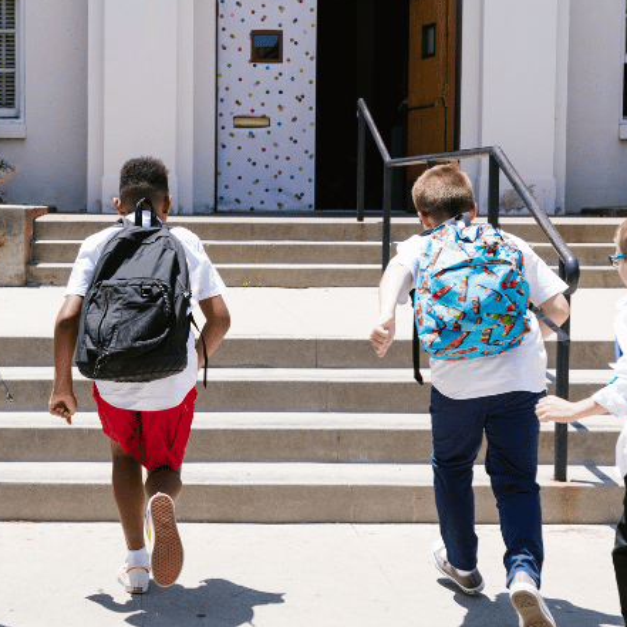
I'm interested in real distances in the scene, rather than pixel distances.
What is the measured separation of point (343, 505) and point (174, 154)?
19.7ft

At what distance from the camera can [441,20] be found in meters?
10.9

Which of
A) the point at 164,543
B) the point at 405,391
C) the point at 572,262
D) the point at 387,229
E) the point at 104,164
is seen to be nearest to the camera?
the point at 164,543

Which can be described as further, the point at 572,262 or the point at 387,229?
the point at 387,229

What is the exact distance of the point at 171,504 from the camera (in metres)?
3.89

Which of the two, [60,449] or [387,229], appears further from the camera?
[387,229]

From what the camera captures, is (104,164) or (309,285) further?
(104,164)

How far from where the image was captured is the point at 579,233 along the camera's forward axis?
937 centimetres

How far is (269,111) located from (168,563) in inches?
322

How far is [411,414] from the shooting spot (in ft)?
19.5

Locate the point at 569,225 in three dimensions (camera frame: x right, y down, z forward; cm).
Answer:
(209, -72, 939)

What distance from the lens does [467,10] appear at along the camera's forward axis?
10.8m

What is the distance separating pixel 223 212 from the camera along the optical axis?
11310 millimetres

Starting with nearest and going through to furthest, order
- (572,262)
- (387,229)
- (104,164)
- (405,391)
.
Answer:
(572,262) → (405,391) → (387,229) → (104,164)

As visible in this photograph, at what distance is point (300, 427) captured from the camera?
561 centimetres

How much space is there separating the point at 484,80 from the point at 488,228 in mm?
7101

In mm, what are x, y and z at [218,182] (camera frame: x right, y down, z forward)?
(-975, -1339, 11535)

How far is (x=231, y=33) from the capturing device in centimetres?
1134

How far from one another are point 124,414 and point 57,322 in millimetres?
406

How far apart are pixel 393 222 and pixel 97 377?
6.10 metres

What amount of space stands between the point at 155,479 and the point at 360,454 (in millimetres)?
1725

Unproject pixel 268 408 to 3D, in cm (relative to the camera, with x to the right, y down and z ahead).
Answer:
(-24, 50, 589)

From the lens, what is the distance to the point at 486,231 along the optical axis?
3936 millimetres
